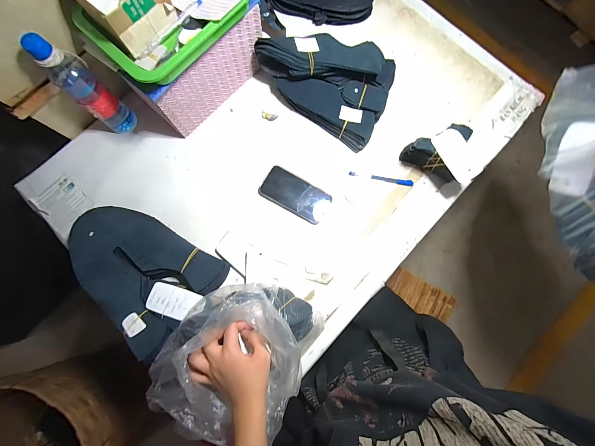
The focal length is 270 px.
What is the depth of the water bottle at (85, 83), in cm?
48.2
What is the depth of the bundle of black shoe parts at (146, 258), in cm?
52.3
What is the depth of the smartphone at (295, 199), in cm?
57.1
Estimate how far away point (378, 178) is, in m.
0.58
